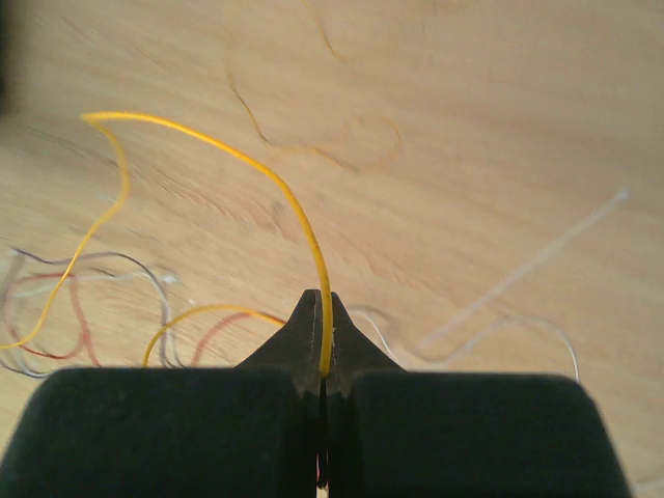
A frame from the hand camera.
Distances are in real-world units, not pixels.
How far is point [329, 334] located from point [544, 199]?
About 336 millimetres
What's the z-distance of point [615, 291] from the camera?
About 350 millimetres
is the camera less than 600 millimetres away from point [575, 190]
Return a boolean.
True
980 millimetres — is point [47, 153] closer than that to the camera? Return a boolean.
True
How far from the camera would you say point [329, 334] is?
About 99 millimetres
